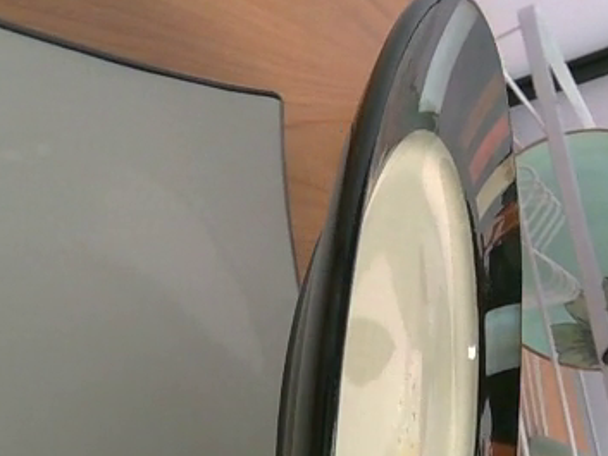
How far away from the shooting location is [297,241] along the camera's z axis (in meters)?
0.33

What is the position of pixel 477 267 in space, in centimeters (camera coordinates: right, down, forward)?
(6.3, 1.5, 24.6)

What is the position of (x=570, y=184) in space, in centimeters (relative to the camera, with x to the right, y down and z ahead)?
(15.4, -2.4, 39.2)

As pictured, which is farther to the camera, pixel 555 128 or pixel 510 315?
pixel 555 128

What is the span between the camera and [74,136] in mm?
221

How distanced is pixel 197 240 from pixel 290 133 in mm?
115

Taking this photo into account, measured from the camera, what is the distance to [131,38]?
26.2 centimetres

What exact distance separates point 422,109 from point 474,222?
2.67 inches

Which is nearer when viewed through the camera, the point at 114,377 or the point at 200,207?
the point at 114,377

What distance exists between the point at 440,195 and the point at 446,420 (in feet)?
0.26

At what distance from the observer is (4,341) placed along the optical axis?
0.581 ft

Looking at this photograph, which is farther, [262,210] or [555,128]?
[555,128]

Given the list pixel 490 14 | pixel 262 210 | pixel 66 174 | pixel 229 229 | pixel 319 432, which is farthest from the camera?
pixel 490 14

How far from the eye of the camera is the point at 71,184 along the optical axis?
0.701ft

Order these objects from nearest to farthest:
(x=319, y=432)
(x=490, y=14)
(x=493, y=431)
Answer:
(x=319, y=432) → (x=493, y=431) → (x=490, y=14)

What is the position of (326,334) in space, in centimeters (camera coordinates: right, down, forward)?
(0.3, 1.5, 9.1)

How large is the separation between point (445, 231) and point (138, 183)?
0.11 metres

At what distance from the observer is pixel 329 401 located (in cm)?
8.7

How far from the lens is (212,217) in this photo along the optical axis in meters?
0.28

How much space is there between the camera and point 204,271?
0.26 metres

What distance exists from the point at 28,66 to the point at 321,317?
162mm

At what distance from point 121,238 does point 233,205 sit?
0.07m

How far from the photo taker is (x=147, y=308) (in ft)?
0.75
